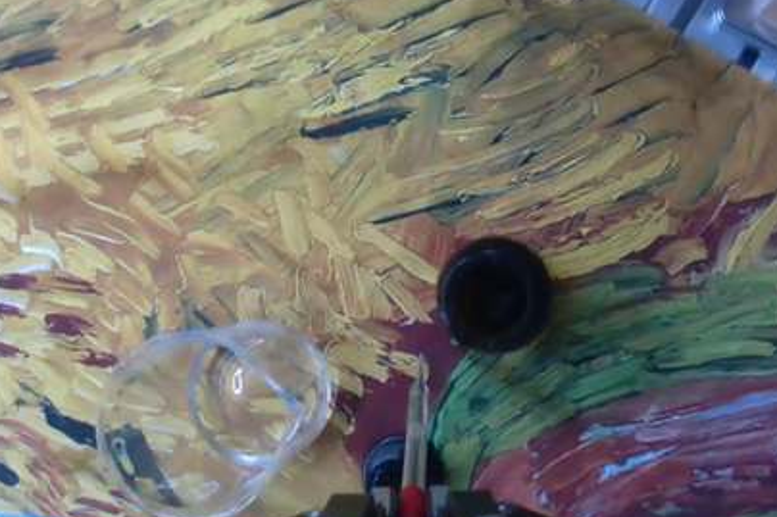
The small black cap seen at (493, 285): how wide?
[a] 0.05 metres
[b] 0.12 metres
[c] 0.08 metres
[d] 0.03 metres
a
Tell me how far into the scene the small black cap seen at (493, 285) sits, measured from the camera.
[a] 0.10 metres
[b] 0.73 metres
[c] 0.38 metres
[d] 0.20 metres
c
